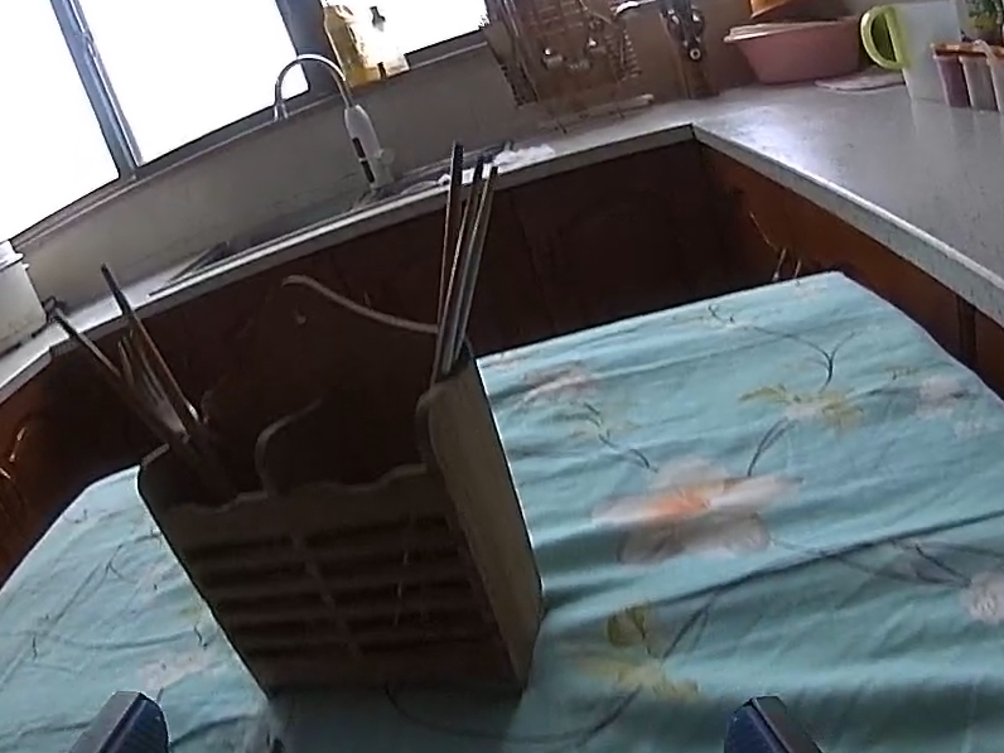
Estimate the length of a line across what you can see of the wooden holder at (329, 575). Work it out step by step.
Real span: about 13.2 cm
Edges: (302, 408), (387, 684)
Span in the image = sqrt((387 - 302)^2 + (684 - 408)^2) = 289 px
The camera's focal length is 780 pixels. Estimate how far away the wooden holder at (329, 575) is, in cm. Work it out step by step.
Distance = focal length * real span / span in the image = 780 * 13.2 / 289 = 35.6 cm
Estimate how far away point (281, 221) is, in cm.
187.3
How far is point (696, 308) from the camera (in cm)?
62.9
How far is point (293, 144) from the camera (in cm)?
185.2
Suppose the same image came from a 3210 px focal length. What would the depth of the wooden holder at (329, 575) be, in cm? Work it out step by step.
Distance = focal length * real span / span in the image = 3210 * 13.2 / 289 = 146.6 cm
